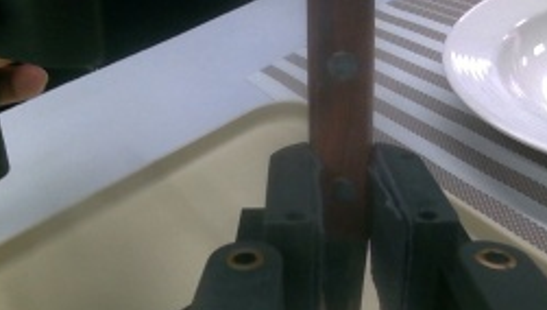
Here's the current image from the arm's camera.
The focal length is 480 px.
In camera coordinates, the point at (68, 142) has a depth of 364 mm.
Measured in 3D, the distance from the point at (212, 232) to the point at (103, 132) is 161 mm.
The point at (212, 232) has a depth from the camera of 250 mm.
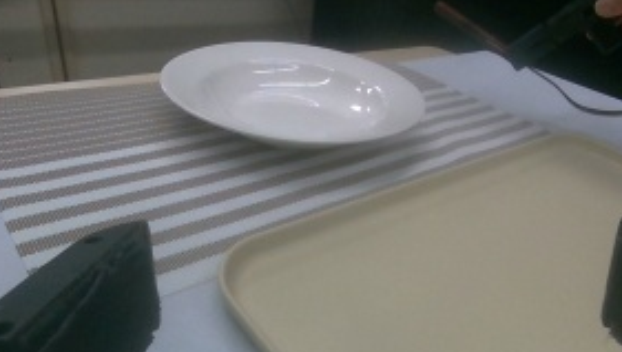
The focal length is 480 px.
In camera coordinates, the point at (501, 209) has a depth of 326 mm.
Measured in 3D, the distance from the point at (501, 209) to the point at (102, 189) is 260 mm.
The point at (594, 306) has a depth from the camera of 251 mm.
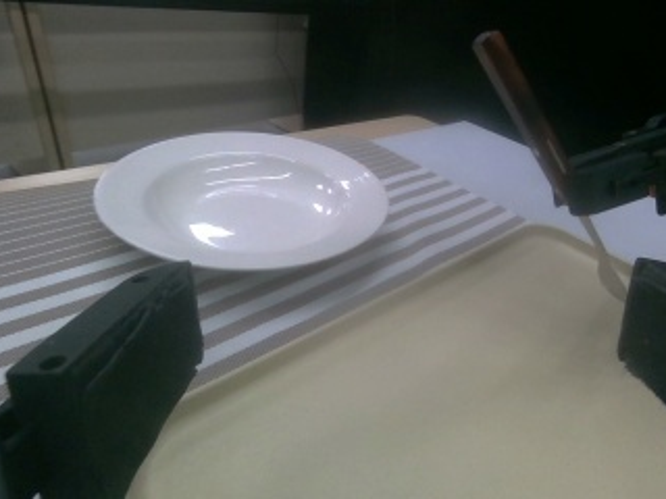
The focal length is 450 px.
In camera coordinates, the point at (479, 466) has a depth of 210 mm.
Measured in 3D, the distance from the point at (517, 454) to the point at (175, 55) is 1543 mm.
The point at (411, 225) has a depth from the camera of 396 mm.
